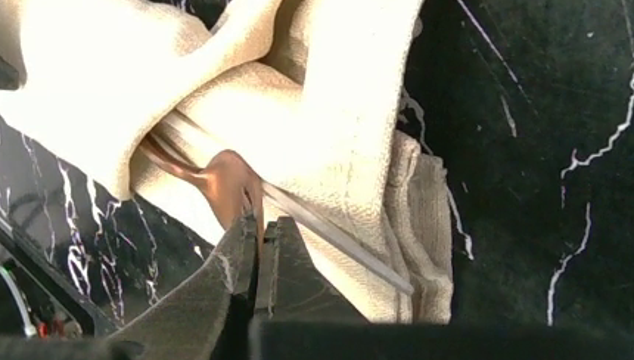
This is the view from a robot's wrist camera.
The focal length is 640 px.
What is the distance between the camera and the spot at <434, 74>? Roughly is fine.
The spot at <434, 74> has a depth from the camera of 6 inches.
What is the distance between the camera and the spot at <80, 68>? Roughly is fine.
The spot at <80, 68> has a depth from the camera of 9 inches.
What is the distance between the camera and the spot at <619, 266>? Roughly is fine.
The spot at <619, 266> has a depth from the camera of 6 inches.
What is the distance between the camera and the spot at <143, 254>? Roughly is fine.
The spot at <143, 254> has a depth from the camera of 13 inches.
What is the distance between the camera and the spot at <525, 232>? Roughly is fine.
The spot at <525, 232> has a depth from the camera of 6 inches.
What is the distance between the camera and the spot at <575, 0>? Roughly is fine.
The spot at <575, 0> has a depth from the camera of 5 inches.
How far is the spot at <102, 322> from me, looking through this camera? Roughly is fine.
Measured from the camera, the spot at <102, 322> is 16 inches away.
